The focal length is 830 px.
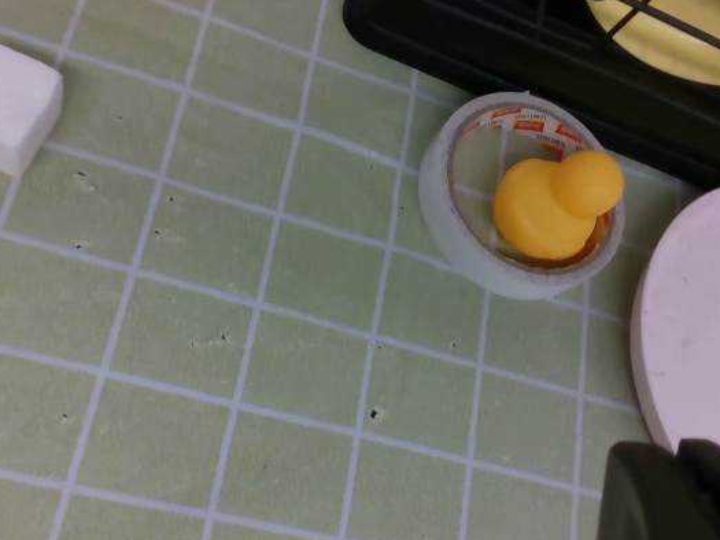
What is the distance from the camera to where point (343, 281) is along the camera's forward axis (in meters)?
0.308

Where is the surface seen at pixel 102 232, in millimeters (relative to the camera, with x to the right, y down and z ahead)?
(-88, -13, 284)

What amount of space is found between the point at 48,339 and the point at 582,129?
23.0cm

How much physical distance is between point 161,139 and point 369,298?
9.7cm

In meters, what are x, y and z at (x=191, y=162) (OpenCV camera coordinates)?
(-0.062, -0.040, 0.306)

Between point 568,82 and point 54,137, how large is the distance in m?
0.212

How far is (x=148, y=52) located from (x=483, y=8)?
5.27 inches

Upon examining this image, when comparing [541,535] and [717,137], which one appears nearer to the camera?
[541,535]

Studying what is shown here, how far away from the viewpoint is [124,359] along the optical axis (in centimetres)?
27.0

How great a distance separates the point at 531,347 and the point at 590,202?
0.061 metres

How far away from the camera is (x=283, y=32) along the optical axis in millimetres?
344

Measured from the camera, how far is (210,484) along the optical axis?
26.4 centimetres

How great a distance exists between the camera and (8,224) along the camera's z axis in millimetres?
275

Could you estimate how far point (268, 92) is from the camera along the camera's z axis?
0.330m

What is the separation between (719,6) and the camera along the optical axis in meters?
0.354

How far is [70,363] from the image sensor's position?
0.264 m

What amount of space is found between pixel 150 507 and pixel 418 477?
3.61 inches

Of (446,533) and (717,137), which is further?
(717,137)

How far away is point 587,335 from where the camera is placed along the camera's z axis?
0.335 m

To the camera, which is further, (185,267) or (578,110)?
(578,110)

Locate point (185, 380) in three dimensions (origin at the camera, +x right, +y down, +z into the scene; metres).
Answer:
(-0.058, 0.037, 0.274)
